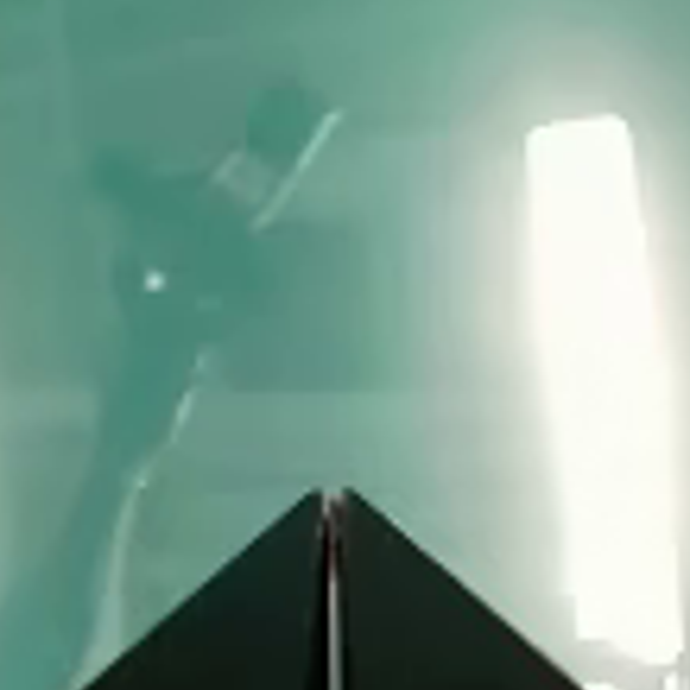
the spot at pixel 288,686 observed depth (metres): 0.12
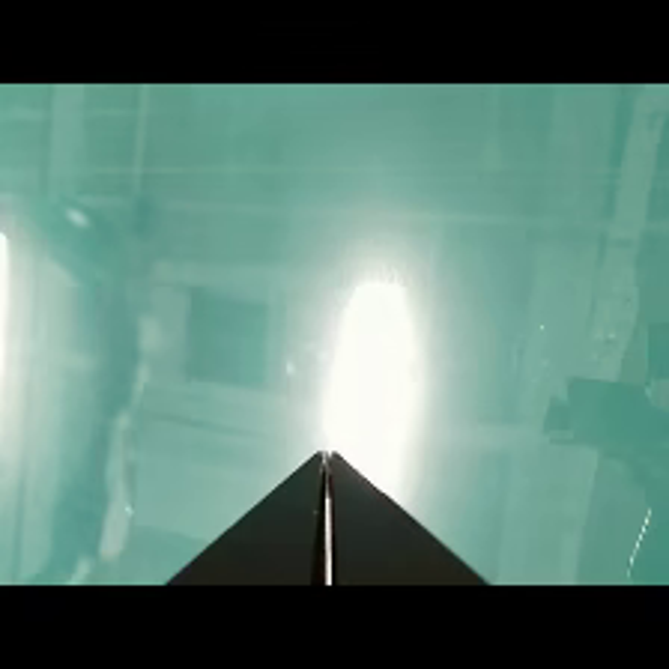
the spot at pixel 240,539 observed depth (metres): 0.12
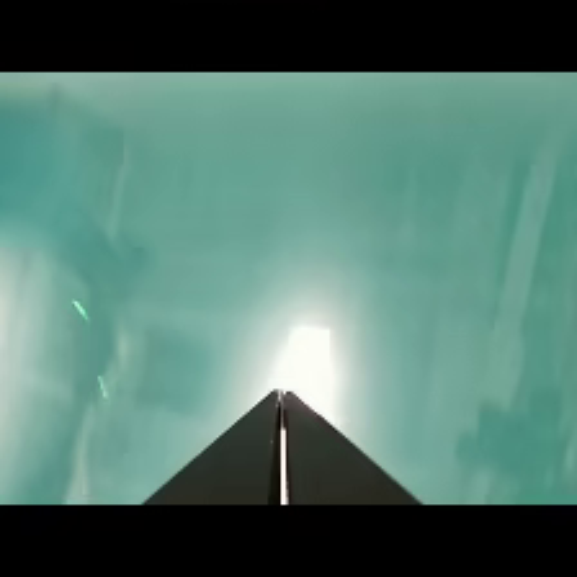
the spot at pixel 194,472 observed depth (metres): 0.12
